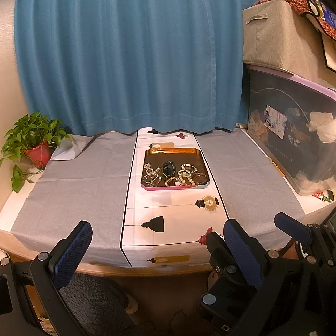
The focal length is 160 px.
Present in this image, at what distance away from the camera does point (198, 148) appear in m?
0.77

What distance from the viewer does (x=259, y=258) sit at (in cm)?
6.3

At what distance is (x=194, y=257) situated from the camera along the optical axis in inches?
17.47

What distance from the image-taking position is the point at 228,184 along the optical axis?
572mm

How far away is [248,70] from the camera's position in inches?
27.49

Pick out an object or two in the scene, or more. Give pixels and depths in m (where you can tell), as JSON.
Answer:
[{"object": "beige fabric box", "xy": [285, 39]}, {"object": "potted plant", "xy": [34, 140], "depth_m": 0.585}, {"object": "white runner", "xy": [171, 215], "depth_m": 0.473}, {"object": "clear storage bin", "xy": [308, 140]}, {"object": "shallow copper-coloured tray", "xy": [174, 151], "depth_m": 0.751}]

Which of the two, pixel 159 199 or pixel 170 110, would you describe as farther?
pixel 170 110

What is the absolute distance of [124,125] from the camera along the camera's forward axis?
2.789 ft

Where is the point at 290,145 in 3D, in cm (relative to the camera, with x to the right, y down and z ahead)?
(52.4, -10.0, 52.4)

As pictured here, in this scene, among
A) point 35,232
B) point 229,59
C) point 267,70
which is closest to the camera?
point 35,232

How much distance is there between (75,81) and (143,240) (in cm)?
82.1

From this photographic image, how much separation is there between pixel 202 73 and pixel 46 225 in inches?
36.20

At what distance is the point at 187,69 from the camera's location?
0.67 m

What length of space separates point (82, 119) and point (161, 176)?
589 mm

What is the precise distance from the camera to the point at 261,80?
61.2cm

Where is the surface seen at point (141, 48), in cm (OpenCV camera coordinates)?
(-11.8, -60.4, 62.1)

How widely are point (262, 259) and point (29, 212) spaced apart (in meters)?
0.74

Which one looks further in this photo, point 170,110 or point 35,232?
point 170,110
